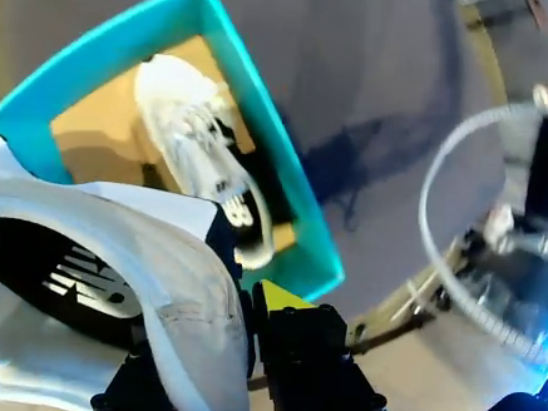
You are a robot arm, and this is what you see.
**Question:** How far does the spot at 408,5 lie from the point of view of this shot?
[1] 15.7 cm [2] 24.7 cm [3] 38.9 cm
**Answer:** 3

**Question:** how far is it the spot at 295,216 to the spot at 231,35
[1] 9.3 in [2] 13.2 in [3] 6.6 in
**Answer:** 1

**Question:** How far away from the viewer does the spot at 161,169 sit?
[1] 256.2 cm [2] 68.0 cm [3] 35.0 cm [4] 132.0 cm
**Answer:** 3

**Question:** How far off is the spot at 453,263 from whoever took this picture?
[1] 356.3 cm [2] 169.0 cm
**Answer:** 2

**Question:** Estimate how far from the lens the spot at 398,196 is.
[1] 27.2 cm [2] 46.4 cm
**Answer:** 2

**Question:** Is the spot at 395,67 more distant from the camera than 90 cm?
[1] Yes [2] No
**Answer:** 2

